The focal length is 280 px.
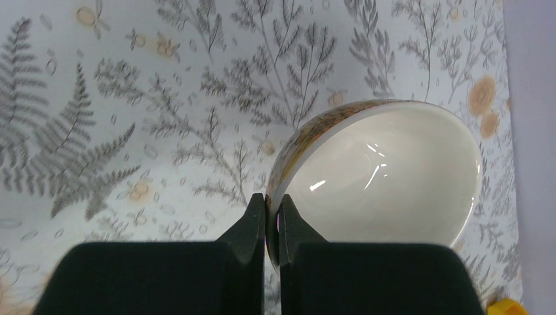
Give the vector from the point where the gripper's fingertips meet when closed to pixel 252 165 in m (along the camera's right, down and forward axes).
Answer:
(-0.019, -0.015, 0.069)

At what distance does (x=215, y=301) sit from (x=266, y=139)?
187 millimetres

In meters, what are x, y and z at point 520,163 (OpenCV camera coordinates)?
(0.300, 0.003, 0.346)

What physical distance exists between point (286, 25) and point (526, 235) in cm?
46.1

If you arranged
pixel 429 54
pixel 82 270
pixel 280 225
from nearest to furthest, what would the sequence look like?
pixel 82 270 → pixel 280 225 → pixel 429 54

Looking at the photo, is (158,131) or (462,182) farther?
(158,131)

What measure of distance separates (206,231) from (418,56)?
0.765ft

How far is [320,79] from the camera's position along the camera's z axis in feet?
0.711

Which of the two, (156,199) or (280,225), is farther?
(156,199)

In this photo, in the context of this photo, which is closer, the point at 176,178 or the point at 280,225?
the point at 280,225

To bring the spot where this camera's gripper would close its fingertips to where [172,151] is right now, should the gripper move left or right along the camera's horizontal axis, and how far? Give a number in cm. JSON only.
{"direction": "left", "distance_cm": 7.1}

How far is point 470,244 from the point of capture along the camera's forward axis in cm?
37.2

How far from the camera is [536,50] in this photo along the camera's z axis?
0.859 feet

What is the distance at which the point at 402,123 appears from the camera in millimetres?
153

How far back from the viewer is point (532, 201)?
1.192ft

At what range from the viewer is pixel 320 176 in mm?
179

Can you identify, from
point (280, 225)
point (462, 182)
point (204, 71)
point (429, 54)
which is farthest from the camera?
point (429, 54)

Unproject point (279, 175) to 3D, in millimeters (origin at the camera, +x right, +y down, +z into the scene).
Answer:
(0, 7, 124)

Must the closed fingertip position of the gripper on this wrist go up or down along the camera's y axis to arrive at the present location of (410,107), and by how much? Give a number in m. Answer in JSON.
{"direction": "up", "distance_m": 0.042}

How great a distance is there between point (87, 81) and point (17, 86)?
3.3 centimetres

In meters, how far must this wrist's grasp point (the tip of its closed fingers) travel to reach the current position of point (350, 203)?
0.061

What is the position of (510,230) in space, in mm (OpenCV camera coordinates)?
(333, 101, 401)

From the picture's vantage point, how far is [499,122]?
315 millimetres

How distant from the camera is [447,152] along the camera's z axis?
0.152m

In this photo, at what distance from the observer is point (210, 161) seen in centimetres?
20.5

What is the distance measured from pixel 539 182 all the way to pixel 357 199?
1.013 ft

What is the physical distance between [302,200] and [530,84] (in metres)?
0.283
